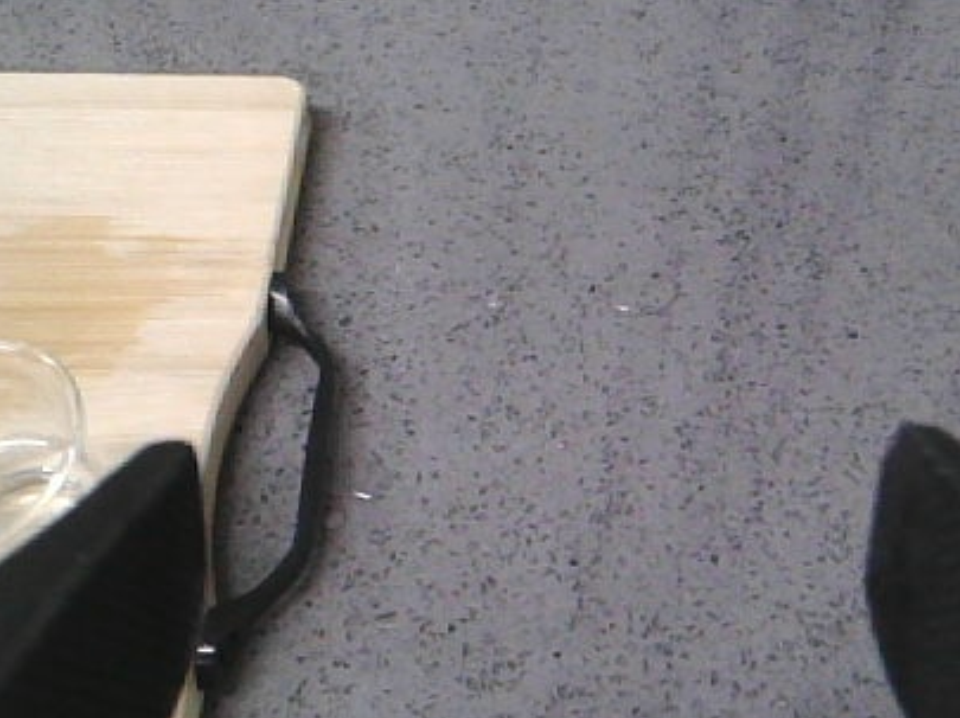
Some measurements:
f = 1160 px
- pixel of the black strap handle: (297, 465)
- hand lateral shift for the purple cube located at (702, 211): Not in this picture
